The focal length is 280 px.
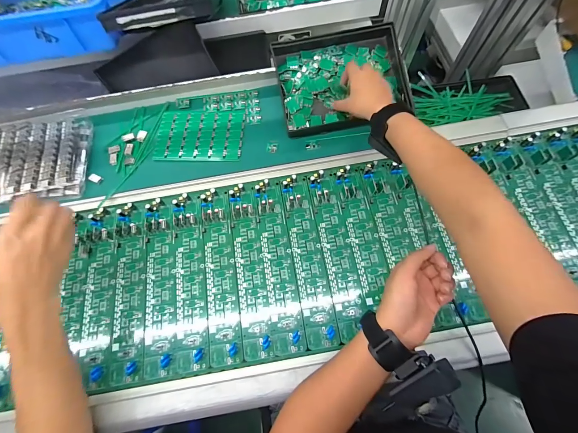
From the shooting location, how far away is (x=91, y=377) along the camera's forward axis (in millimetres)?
391

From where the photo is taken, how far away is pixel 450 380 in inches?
11.12

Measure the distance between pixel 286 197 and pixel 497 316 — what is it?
32.9 cm

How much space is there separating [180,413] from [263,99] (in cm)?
53.9

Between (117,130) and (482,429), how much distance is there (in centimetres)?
84.1

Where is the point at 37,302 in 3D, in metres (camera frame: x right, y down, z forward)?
(-0.309, 0.106, 0.339)

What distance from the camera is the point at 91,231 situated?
47.0 centimetres

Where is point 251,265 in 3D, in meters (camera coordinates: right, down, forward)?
(-0.060, 0.078, 0.447)

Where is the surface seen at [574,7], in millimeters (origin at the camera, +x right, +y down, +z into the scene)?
(522, -382, 506)

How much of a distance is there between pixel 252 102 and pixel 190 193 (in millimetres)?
224

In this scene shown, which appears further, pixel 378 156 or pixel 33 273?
pixel 378 156

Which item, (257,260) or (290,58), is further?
(290,58)

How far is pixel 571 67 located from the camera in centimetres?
54.0

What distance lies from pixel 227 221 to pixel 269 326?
184 millimetres

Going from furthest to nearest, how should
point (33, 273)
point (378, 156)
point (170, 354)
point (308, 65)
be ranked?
point (308, 65) → point (378, 156) → point (170, 354) → point (33, 273)

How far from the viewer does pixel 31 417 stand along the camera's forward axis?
1.002 ft

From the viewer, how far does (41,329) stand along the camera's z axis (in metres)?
0.34

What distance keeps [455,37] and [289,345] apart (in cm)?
90.1

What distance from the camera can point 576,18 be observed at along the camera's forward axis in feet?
1.67

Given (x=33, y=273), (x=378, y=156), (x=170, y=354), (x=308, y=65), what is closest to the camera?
(x=33, y=273)

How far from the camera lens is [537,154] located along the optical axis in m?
0.48

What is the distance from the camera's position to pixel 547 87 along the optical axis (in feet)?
1.91
